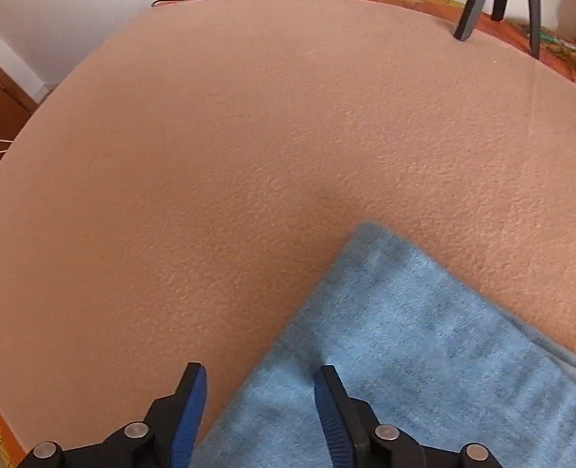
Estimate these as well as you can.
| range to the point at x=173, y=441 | 63 millimeters |
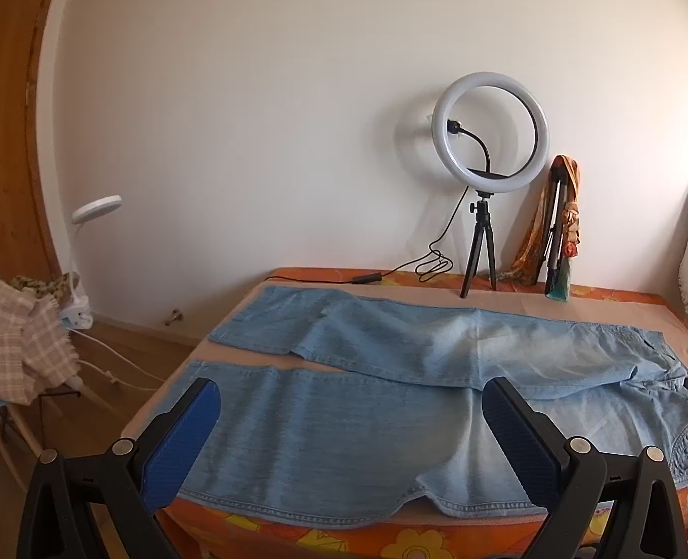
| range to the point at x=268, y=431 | 341 millimeters |
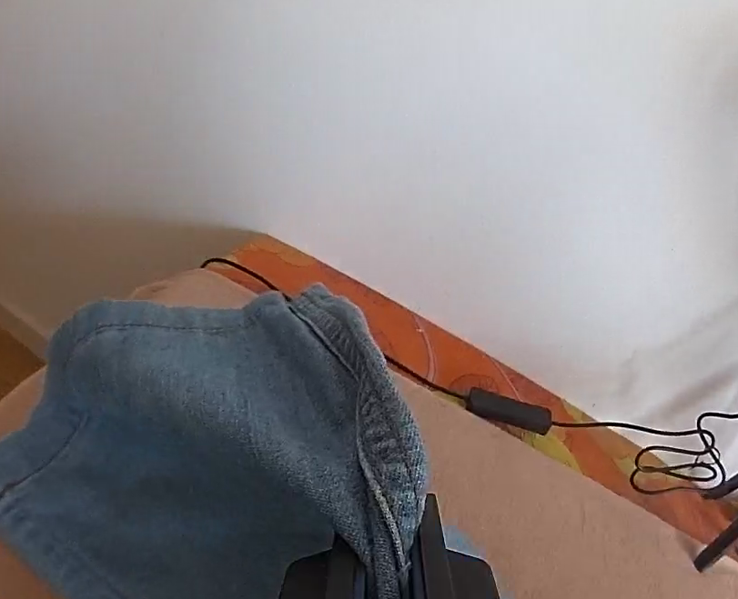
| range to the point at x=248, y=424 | 110 millimeters |
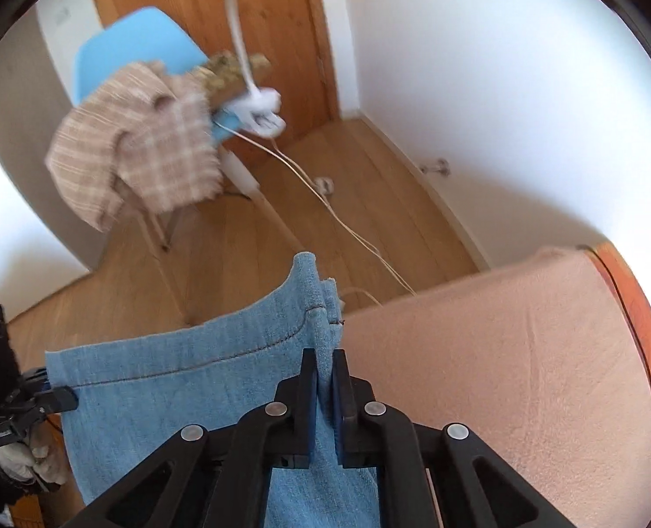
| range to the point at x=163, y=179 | 303 millimeters |
